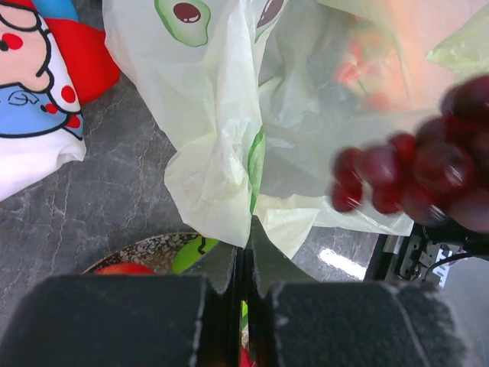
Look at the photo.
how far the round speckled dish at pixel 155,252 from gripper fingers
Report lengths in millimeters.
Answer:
175mm
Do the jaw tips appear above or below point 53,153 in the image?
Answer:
below
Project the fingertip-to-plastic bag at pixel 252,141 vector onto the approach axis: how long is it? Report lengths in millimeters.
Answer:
9mm
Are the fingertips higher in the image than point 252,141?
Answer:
no
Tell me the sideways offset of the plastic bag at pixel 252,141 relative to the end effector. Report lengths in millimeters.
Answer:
3mm to the right
